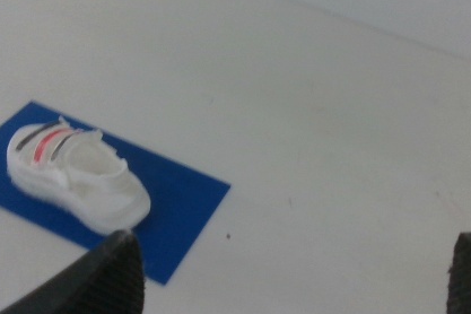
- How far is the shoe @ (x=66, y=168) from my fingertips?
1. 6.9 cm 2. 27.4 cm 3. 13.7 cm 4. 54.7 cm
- 2
